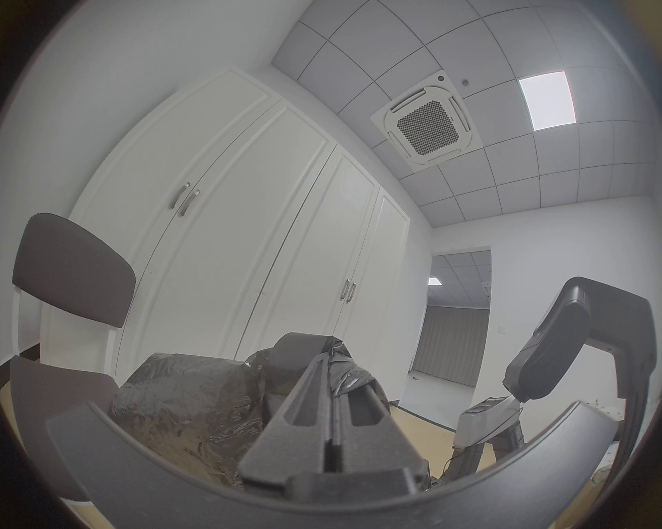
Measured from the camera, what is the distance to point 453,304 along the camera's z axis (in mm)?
5728

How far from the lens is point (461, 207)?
7.285 ft

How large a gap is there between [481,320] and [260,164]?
7.303 m

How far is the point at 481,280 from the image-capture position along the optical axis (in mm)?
3662

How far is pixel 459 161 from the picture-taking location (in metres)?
1.617

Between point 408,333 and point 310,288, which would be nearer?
point 310,288

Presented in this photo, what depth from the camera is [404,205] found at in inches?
92.63

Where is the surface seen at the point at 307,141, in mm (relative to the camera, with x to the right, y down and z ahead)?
(-118, -631, 797)

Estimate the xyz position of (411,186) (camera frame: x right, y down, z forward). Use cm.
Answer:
(116.5, -112.9, 231.1)

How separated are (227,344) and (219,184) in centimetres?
58.5

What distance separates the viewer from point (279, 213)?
0.701m

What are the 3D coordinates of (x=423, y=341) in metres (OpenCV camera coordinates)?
(3.608, 2.979, 6.180)

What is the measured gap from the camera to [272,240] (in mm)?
679

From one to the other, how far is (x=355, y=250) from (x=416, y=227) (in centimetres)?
203.1

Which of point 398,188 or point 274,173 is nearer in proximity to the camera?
point 274,173

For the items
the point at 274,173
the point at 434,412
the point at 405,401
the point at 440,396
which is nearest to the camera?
the point at 274,173

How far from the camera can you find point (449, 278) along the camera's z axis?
422.3 centimetres

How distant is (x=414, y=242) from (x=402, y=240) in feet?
4.663

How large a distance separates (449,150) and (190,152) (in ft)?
7.404

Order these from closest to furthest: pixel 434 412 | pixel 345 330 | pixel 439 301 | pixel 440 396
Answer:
pixel 345 330, pixel 434 412, pixel 440 396, pixel 439 301

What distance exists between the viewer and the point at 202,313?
1.679ft

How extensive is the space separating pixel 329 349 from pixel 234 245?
61.9 cm
